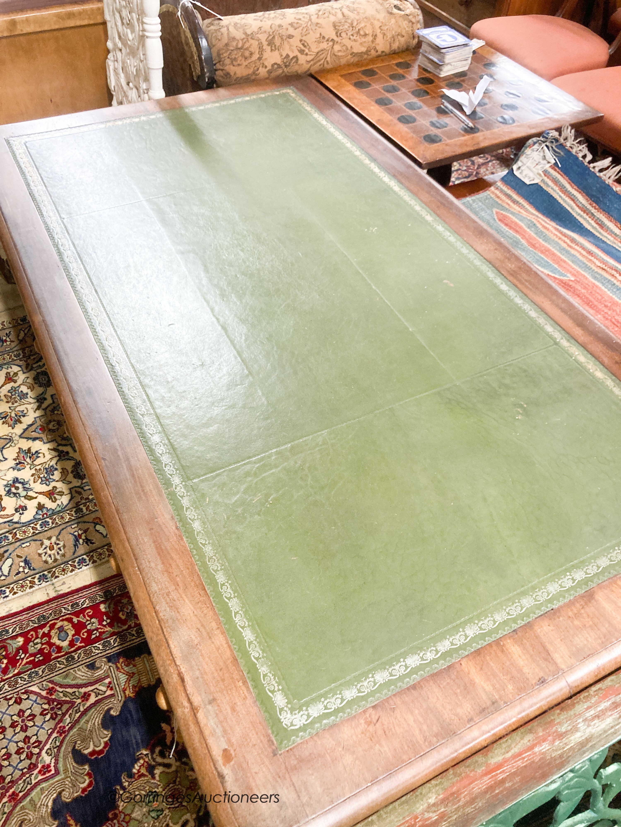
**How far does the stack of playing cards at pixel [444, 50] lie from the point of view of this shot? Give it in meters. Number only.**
2.116

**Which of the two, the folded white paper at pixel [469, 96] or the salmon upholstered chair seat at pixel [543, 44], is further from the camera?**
salmon upholstered chair seat

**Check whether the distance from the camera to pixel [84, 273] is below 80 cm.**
No

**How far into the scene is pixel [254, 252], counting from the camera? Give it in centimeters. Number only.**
165.7

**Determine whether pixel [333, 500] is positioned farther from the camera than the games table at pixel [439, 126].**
No

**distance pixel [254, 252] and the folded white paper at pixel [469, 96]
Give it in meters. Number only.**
0.713

